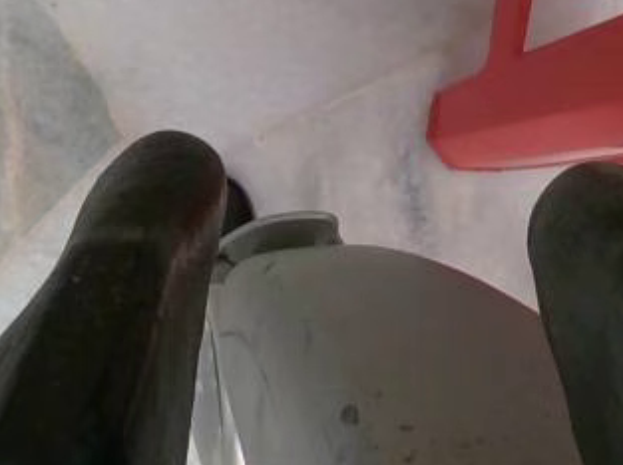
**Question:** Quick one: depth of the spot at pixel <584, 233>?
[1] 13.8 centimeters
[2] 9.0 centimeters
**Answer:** 2

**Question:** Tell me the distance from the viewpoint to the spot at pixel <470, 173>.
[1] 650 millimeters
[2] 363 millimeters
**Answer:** 1

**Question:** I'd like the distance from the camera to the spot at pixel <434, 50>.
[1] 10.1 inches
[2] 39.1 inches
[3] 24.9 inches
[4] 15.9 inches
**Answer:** 3

